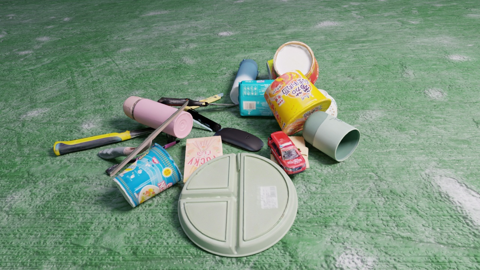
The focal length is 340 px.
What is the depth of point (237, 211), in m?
0.64
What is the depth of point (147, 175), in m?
0.65
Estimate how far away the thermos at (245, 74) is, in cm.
106.5
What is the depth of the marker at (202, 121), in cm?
93.1
